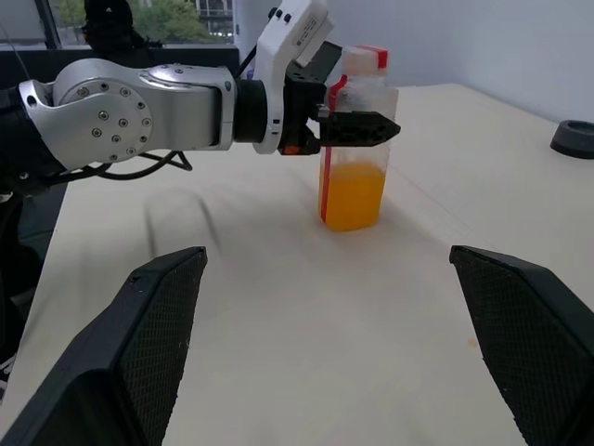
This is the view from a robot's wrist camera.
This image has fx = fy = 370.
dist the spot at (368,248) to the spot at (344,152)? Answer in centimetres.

9.0 cm

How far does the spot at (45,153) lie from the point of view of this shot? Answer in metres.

0.233 m

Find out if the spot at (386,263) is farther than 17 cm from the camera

yep

